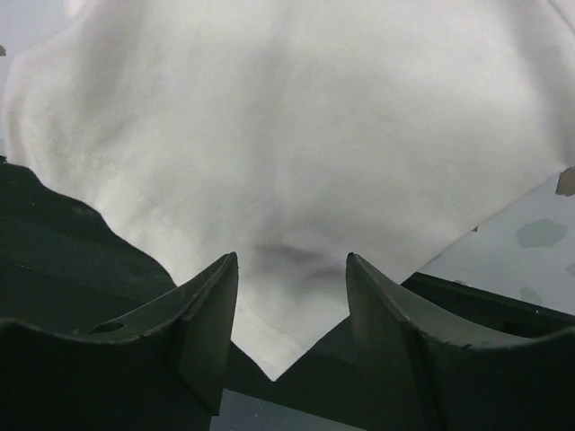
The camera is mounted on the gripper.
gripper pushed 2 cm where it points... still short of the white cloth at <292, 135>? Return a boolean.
True
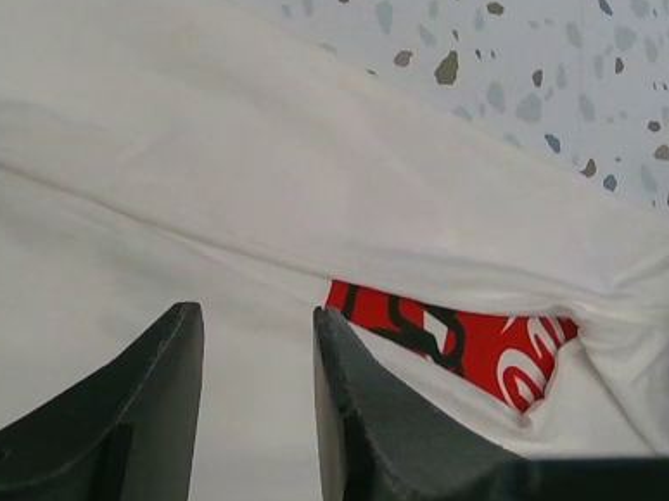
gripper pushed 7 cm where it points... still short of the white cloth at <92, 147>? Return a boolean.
True
